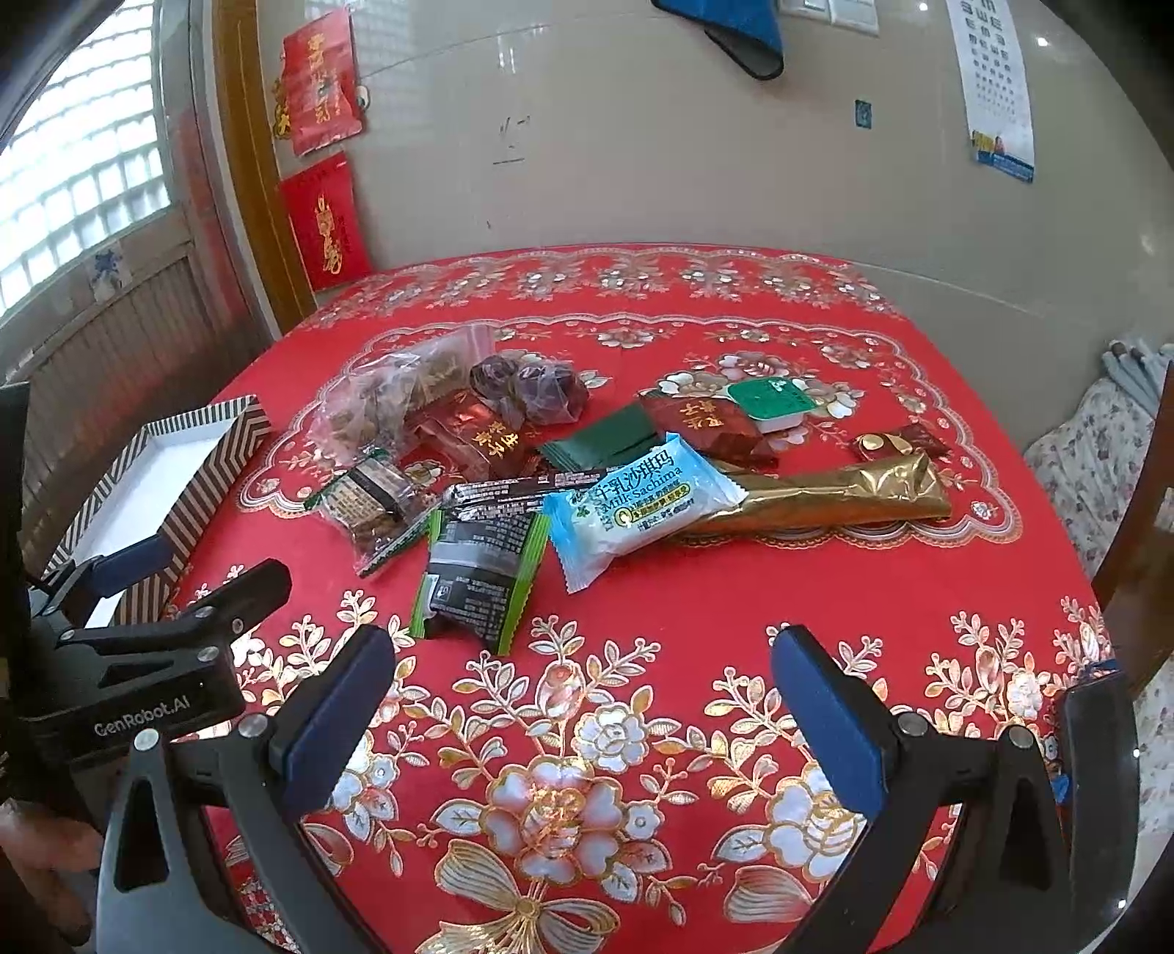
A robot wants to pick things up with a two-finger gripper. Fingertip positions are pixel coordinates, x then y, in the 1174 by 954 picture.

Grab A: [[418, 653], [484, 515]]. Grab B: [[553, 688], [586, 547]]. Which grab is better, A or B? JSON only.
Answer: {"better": "A", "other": "slips"}

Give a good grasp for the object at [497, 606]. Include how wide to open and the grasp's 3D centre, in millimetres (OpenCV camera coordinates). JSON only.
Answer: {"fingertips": [[407, 566], [558, 604]], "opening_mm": 79, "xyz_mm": [-47, 40, 196]}

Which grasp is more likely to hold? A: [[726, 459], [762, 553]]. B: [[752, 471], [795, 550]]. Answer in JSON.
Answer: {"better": "B", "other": "blocked"}

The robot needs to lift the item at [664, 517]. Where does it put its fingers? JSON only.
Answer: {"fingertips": [[756, 465], [785, 561]]}

